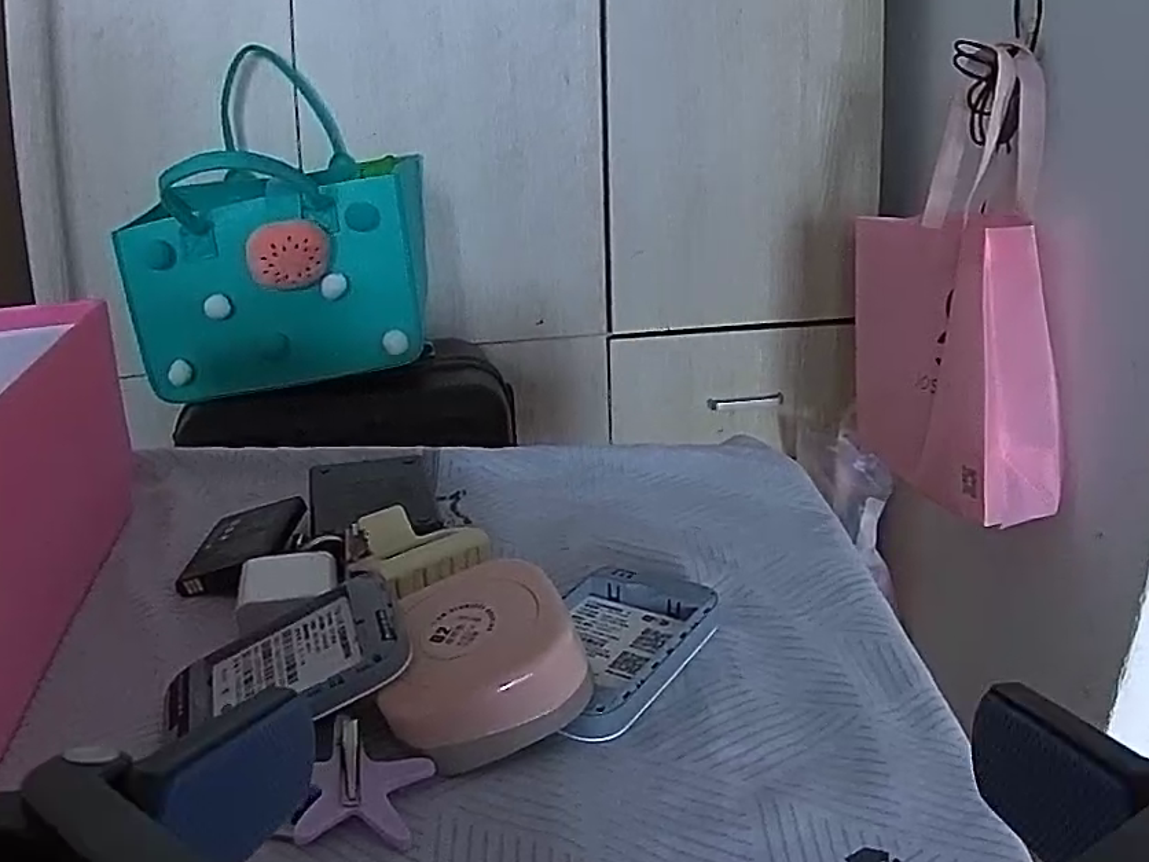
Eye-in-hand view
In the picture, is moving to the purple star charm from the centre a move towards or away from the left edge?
towards
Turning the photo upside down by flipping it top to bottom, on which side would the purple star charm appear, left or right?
left
